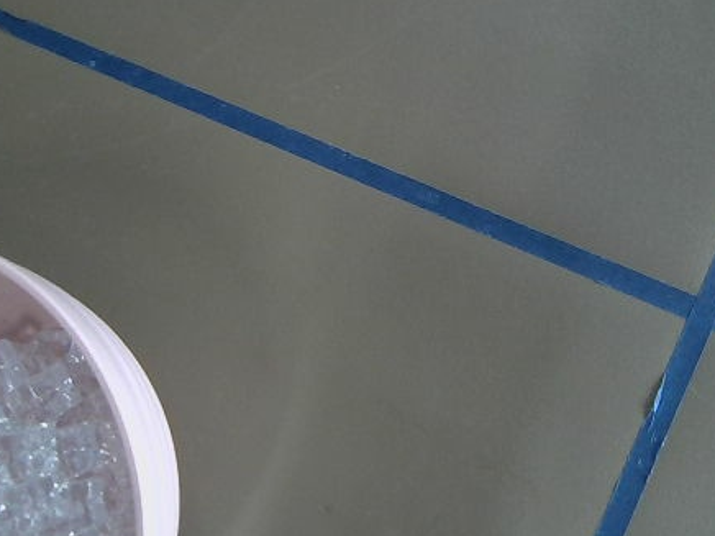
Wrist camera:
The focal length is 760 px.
> Give the depth of the spot at (317, 63) relative to the camera.
a) 0.72 m b) 0.33 m
b
> how far is it the spot at (619, 305) to the spot at (619, 115)
a) 0.05 m b) 0.13 m c) 0.08 m d) 0.21 m
c
> Which is the far one, the spot at (619, 305) or the spot at (58, 105)?
a) the spot at (58, 105) b) the spot at (619, 305)
a
> depth of the spot at (284, 30)
a) 0.34 m b) 0.17 m
a
> Depth reading at the spot at (709, 215)?
a) 0.30 m b) 0.14 m c) 0.63 m
a
> What depth does the camera see the spot at (619, 115) at?
a) 0.46 m b) 0.31 m
b
> What is the depth value of the spot at (192, 487)?
a) 0.18 m b) 0.61 m c) 0.33 m d) 1.11 m
c
